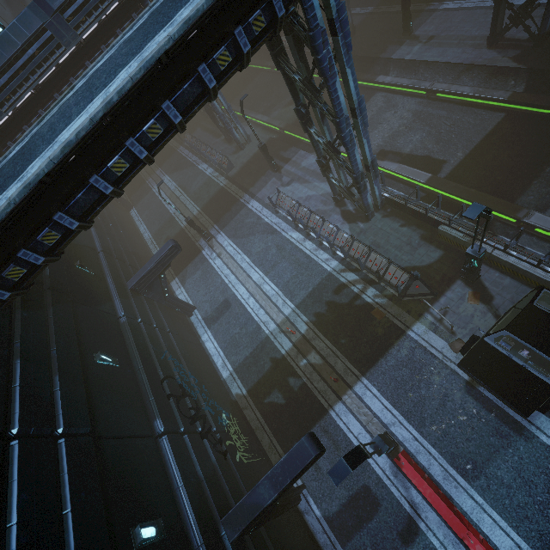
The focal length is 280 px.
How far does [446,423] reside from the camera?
34.3ft

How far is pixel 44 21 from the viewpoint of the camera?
1448cm

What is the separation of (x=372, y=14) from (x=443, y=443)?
3409 centimetres

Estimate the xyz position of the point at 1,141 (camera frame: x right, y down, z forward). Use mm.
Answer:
(-16112, -7866, 16188)

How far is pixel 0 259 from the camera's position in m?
7.05

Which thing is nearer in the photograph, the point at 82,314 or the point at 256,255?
the point at 82,314

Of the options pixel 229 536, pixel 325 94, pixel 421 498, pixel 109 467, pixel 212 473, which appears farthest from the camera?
pixel 325 94

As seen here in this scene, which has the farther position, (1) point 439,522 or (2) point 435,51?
(2) point 435,51

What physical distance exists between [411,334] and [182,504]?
34.6ft

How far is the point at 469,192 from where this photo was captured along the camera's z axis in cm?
1435

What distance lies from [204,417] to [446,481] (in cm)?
923

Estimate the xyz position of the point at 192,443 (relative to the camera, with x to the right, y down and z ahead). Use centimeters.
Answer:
(-286, 588, 957)

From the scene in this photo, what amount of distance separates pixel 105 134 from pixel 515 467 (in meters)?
15.8

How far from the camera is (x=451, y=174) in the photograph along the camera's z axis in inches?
631

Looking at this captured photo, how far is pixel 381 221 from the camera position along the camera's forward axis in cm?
1552

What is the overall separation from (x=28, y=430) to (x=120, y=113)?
24.7 ft

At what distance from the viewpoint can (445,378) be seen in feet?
36.3

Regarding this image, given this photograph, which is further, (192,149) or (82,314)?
(192,149)

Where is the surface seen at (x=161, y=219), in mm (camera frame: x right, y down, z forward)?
(-10934, -5323, 26406)

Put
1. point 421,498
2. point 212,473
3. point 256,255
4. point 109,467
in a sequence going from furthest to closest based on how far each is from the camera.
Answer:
point 256,255
point 421,498
point 212,473
point 109,467

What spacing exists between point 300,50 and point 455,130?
1213 centimetres

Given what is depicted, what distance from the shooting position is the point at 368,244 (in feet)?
50.1

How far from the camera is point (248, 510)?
7.73 meters
